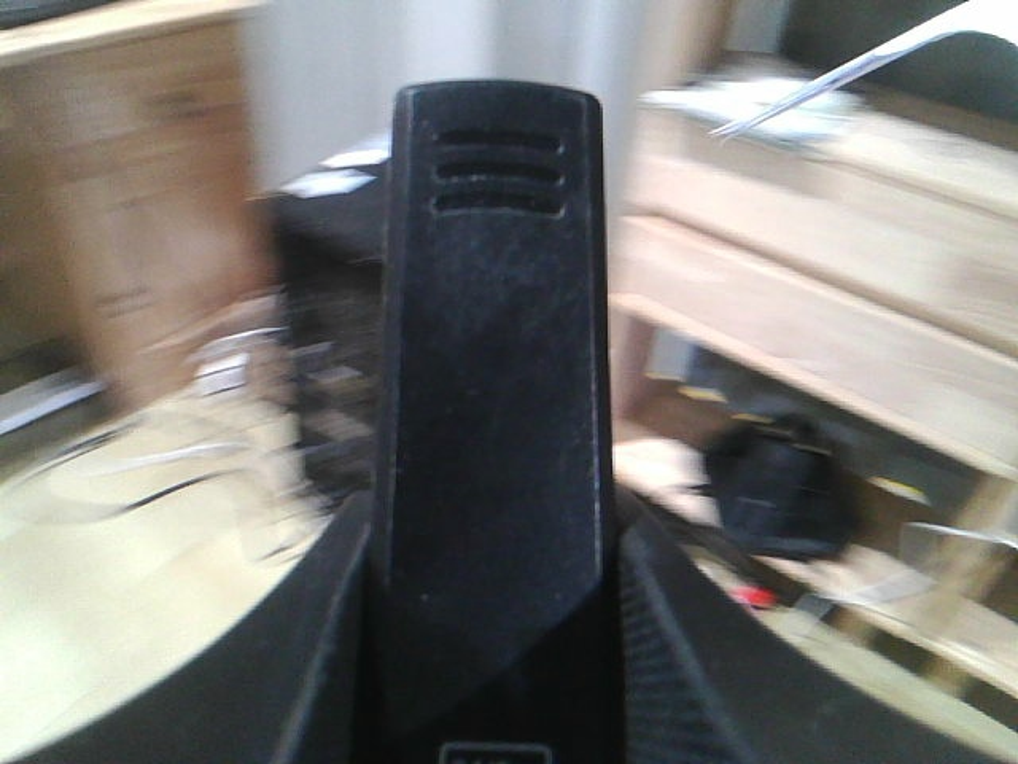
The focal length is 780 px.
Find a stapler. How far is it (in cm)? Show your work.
Pixel: (495, 397)
Edges: (378, 428), (607, 419)
Apparent span = √((607 − 378)² + (428 − 419)²) = 229 px
True span ≈ 3.1 cm
Distance = focal length × true span / apparent span = 780 × 3.1 / 229 = 10.6 cm
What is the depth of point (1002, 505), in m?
1.036
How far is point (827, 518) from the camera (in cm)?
124.2
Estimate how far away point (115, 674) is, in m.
1.188
